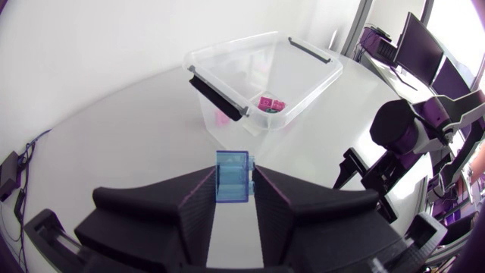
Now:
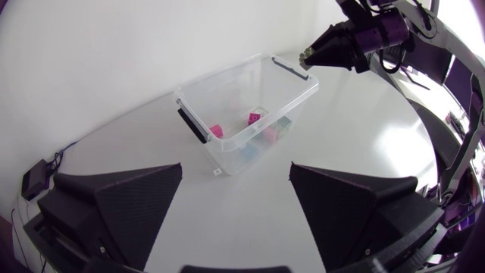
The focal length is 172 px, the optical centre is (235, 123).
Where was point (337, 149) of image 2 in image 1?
[349, 138]
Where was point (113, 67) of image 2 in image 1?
[100, 36]
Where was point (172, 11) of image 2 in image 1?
out of view
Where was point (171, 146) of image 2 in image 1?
[167, 133]
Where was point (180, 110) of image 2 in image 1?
[195, 79]
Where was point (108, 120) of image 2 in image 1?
[88, 103]
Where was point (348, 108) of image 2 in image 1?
[352, 100]
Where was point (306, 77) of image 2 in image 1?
[327, 60]
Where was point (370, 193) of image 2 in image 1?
on the gripper
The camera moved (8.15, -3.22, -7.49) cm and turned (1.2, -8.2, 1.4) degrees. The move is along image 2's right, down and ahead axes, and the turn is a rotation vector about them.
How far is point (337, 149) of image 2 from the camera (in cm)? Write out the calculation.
Match in image 1: (349, 138)
Lens distortion: too large to triangulate
Estimated depth ≈ 43.2 cm
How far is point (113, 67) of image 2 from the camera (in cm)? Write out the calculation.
Match in image 1: (100, 36)
Lens distortion: too large to triangulate
Estimated depth ≈ 43.6 cm
